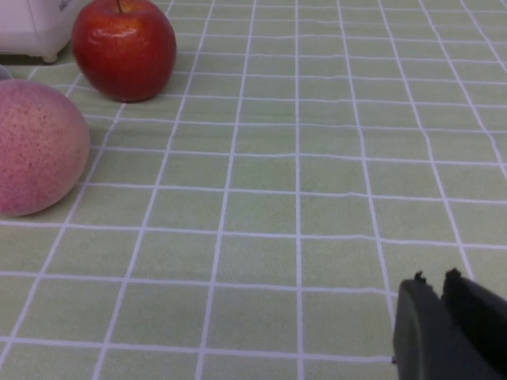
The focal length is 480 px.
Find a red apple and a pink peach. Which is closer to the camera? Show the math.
Red apple: pixel (123, 40), depth ≈ 35.1 cm
Pink peach: pixel (19, 131), depth ≈ 26.2 cm
Comparison: 26.2 < 35.1
Closer to the camera: pink peach
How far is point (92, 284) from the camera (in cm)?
26.5
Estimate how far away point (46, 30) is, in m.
0.409
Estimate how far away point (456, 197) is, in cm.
31.5
